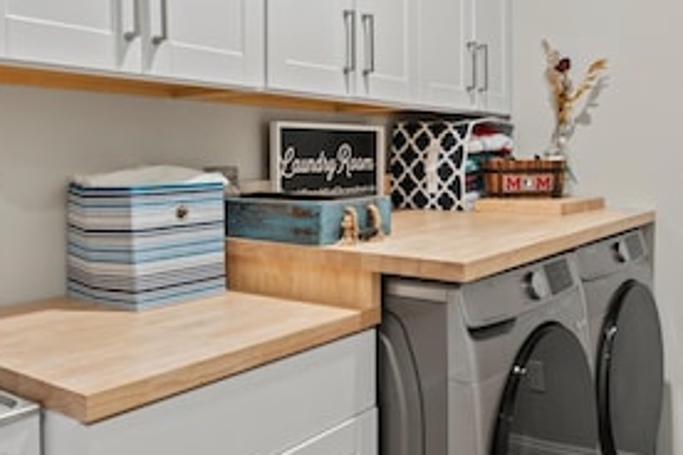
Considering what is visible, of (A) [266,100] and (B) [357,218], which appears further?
(A) [266,100]

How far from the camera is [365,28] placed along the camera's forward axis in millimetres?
2224

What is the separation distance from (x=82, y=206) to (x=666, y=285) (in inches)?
83.8

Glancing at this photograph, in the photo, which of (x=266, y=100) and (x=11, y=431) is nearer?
(x=11, y=431)

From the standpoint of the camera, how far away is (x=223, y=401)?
1.31 metres

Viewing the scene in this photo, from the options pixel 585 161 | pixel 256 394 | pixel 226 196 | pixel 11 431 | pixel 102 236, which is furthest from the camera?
pixel 585 161

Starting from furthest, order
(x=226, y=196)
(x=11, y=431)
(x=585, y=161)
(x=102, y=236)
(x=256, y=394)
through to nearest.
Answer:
(x=585, y=161) > (x=226, y=196) > (x=102, y=236) > (x=256, y=394) > (x=11, y=431)

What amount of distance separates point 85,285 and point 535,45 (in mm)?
2116

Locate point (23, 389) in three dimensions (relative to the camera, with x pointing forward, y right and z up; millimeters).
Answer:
(1172, -509, -257)

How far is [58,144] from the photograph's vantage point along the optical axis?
174 centimetres

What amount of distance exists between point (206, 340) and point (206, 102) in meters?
0.96

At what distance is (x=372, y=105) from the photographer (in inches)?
93.0

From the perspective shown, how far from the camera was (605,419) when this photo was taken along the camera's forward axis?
2.25 metres

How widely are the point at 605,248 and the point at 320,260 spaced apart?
1118 mm

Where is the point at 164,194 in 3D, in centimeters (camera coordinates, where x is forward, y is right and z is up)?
(164, -40, 8)

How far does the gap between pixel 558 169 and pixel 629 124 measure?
12.6 inches

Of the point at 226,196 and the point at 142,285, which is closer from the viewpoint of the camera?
the point at 142,285

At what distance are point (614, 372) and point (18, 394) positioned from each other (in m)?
1.75

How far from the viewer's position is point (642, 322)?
8.46 feet

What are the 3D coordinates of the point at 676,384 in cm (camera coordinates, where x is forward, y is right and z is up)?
(285, 120, -56)

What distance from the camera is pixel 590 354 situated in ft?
7.26

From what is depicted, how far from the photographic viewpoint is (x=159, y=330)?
57.0 inches

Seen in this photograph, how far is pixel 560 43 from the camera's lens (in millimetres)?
2981
